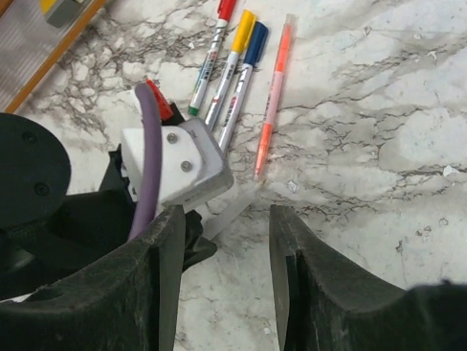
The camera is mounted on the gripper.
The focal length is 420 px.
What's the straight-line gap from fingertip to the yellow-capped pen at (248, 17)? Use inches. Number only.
11.5

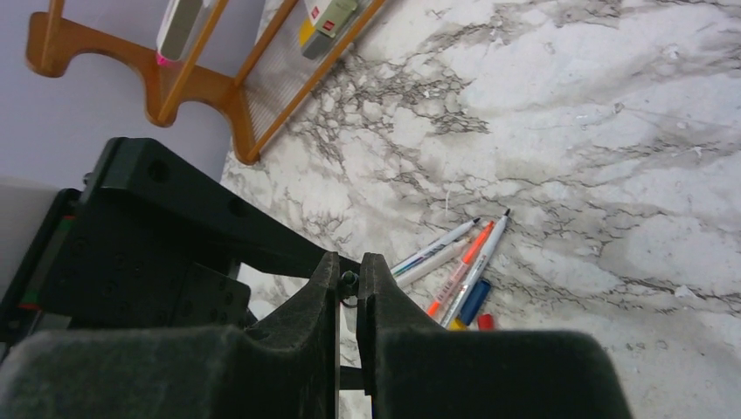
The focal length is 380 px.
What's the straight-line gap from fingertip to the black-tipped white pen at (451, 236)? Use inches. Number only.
8.8

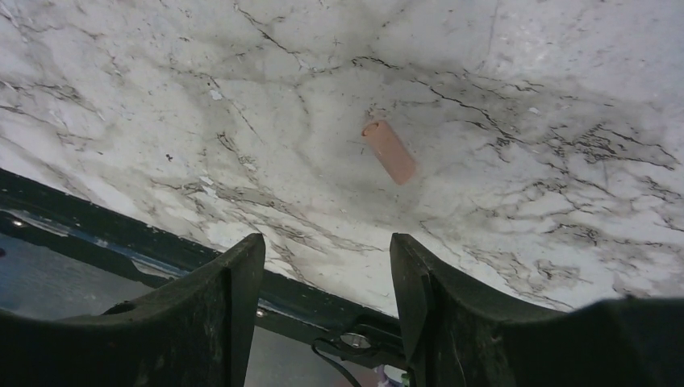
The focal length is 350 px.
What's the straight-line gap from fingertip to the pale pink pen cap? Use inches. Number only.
2.0

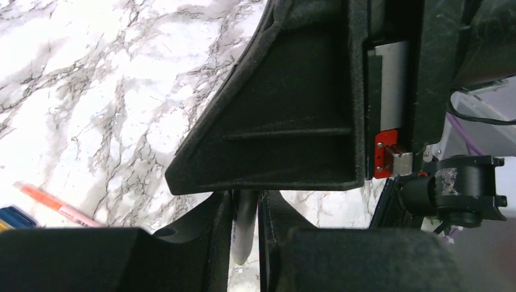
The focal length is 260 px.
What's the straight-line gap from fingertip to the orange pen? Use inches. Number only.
11.5

